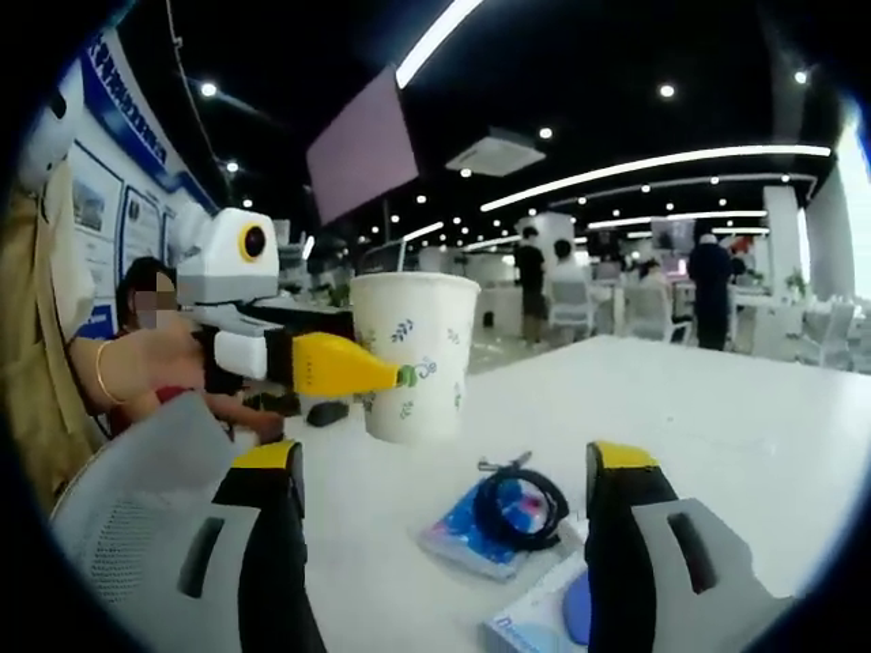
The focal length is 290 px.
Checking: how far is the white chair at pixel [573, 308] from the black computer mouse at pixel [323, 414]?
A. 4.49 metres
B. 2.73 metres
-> B.
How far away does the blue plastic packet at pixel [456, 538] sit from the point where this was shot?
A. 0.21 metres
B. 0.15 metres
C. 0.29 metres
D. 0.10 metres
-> A.
